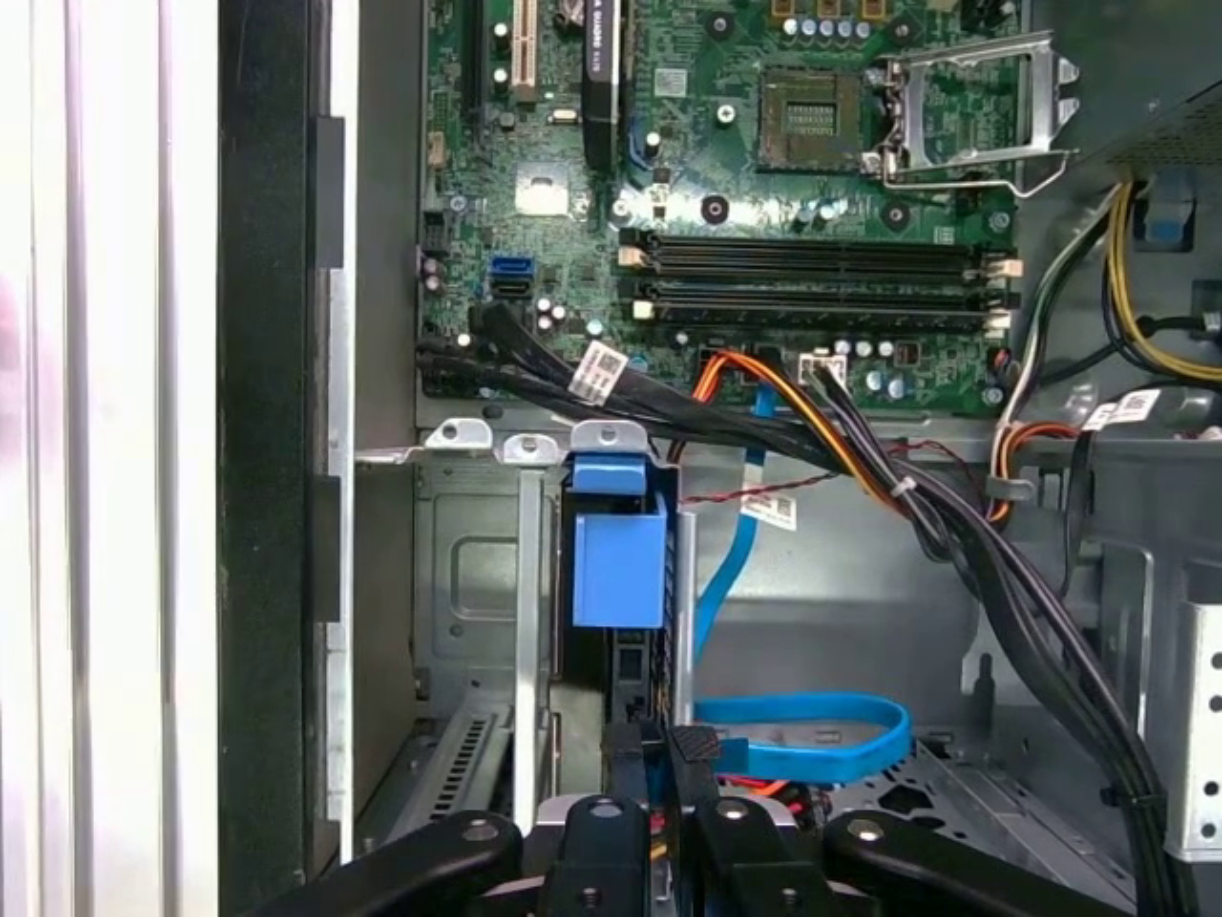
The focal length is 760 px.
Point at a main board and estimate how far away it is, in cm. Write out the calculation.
Position in the image: (680, 209)
Opposite edges: (427, 191), (1012, 209)
Size in pixels = sqrt((1012 - 427)^2 + (209 - 191)^2) = 585 px
Actual size ≈ 24.3 cm
Distance = focal length * actual size / size in pixels = 760 * 24.3 / 585 = 31.6 cm
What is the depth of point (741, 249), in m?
0.306
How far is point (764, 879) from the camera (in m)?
0.090
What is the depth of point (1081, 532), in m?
0.252
